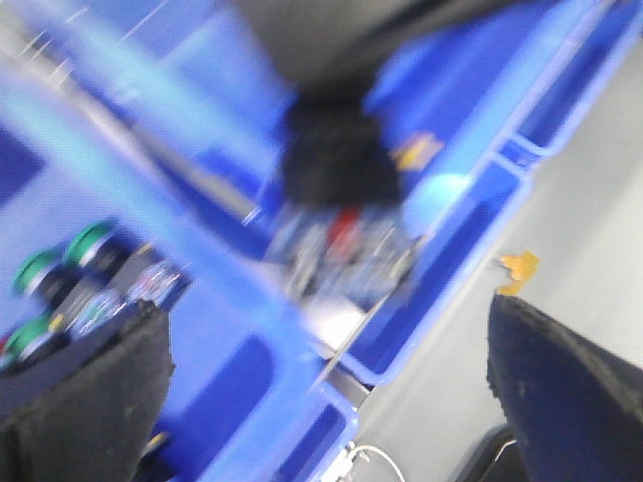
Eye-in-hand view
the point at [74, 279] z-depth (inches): 13
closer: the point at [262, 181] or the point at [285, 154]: point at [285, 154]
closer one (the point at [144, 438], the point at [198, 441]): point at [144, 438]
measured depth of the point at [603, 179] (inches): 50
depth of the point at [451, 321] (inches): 44
